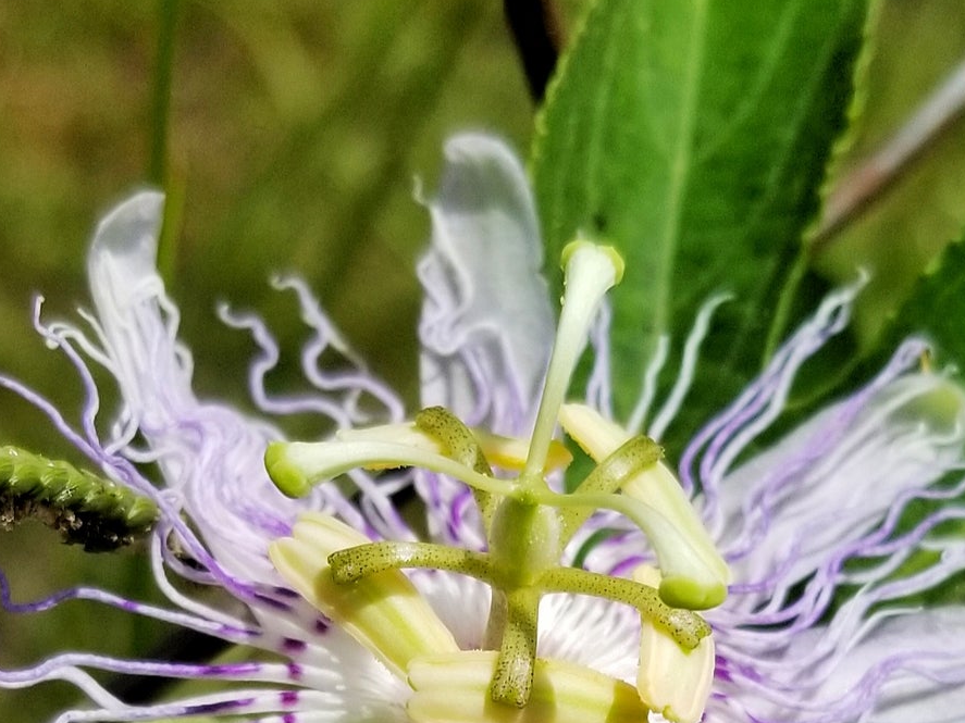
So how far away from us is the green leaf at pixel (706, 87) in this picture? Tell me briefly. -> Estimated at 154 mm.
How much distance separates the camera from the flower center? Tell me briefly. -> It's about 141 mm away.
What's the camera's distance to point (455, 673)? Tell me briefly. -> I'd estimate 142 mm.
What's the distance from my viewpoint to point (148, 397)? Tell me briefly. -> 146 mm.
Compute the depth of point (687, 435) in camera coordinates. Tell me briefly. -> Point (687, 435) sits about 157 mm away.
